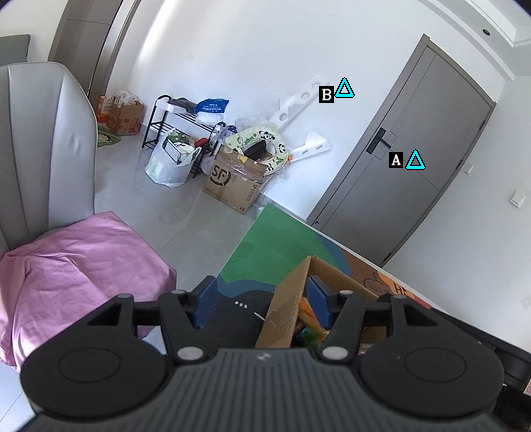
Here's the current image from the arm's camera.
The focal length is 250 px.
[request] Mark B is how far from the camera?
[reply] 1579mm
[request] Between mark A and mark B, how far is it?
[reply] 796mm
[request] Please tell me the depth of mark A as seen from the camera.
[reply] 1662mm
